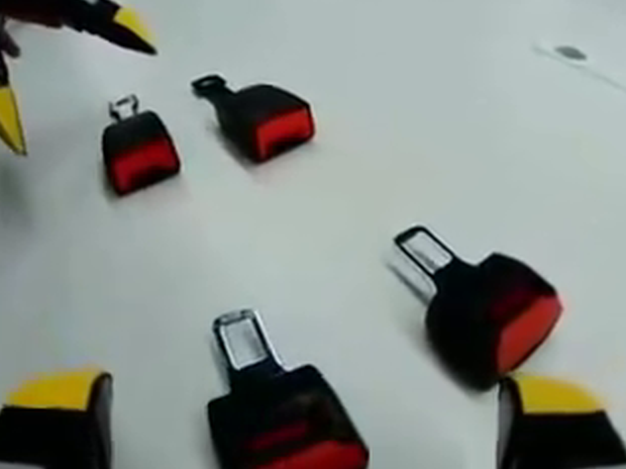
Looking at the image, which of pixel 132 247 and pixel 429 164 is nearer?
pixel 132 247

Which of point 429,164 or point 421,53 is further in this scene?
point 421,53

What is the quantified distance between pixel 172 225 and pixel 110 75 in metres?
0.29

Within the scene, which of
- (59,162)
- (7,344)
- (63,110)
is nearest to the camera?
(7,344)

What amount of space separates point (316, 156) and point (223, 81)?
5.80 inches

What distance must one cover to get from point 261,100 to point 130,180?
10.8 cm

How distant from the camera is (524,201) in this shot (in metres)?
0.24

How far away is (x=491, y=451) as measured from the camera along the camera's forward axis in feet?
0.47

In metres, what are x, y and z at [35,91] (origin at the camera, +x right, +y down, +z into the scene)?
(-0.349, -0.173, 0.431)

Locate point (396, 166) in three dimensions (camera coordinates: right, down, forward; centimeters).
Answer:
(5.5, -4.4, 27.2)

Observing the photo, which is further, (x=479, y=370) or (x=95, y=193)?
(x=95, y=193)

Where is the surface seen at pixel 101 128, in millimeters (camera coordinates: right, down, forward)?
(-190, -93, 342)

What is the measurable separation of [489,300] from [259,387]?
97mm

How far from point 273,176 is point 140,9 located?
0.61m

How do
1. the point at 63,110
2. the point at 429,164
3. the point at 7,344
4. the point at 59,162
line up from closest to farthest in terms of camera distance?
the point at 7,344
the point at 429,164
the point at 59,162
the point at 63,110

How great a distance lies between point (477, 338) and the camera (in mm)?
156

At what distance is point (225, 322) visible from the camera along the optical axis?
194mm

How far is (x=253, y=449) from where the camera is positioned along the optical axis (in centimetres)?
13.2

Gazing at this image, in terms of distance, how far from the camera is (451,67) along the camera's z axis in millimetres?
374

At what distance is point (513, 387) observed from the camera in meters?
0.09

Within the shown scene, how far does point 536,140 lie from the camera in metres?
0.28

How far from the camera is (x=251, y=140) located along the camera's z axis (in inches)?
10.72

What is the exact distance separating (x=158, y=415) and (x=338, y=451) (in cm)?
8.1
